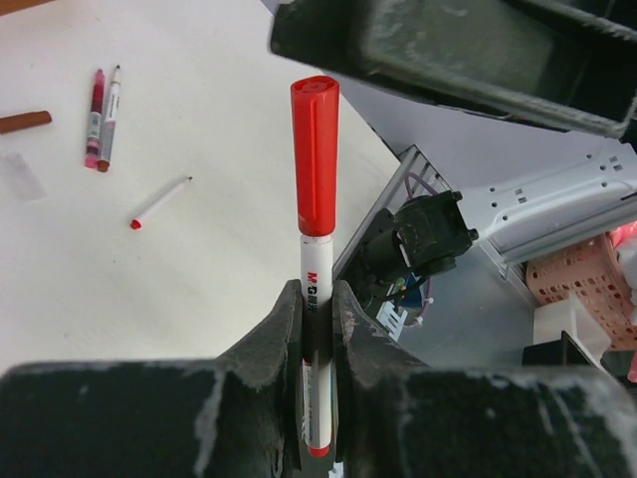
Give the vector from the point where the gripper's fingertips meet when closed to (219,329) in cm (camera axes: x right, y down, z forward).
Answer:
(-9.8, 6.8, 22.3)

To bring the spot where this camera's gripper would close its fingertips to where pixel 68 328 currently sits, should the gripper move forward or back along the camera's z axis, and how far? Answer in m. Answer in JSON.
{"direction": "forward", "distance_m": 0.148}

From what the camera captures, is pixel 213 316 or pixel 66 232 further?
pixel 213 316

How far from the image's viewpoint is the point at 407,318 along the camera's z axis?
54.2 cm

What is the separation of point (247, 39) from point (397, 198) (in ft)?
1.094

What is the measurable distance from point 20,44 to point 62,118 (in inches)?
3.18

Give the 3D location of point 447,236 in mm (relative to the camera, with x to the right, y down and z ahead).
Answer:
(132, -2, 417)

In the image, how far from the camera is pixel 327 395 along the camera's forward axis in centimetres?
13.8

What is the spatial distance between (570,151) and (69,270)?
0.710 meters

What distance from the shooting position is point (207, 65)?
1.632 ft

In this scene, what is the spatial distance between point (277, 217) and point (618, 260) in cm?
60.6

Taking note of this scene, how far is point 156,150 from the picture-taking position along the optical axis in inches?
15.91

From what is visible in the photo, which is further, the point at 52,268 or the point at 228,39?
the point at 228,39

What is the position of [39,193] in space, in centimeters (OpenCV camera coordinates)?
(-23.9, -3.7, 32.1)

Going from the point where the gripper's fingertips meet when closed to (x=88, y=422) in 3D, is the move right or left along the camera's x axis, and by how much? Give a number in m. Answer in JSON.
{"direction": "left", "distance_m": 0.017}

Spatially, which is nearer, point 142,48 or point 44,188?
point 44,188

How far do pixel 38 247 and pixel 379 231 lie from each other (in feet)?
1.316

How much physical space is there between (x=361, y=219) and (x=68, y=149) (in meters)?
0.364

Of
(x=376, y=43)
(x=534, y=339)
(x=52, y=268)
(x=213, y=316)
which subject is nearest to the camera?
(x=376, y=43)

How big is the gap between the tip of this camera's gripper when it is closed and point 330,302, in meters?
0.027

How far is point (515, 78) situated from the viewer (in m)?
0.097

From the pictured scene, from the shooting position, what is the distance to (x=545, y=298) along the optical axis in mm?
776

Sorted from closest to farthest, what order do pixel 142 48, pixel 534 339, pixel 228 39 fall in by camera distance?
pixel 142 48 → pixel 228 39 → pixel 534 339

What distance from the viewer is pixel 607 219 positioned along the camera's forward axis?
66.7 centimetres

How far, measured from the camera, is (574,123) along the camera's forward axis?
0.101 meters

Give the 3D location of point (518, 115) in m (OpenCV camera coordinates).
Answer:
(0.050, -0.032, 0.100)

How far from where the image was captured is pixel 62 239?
318mm
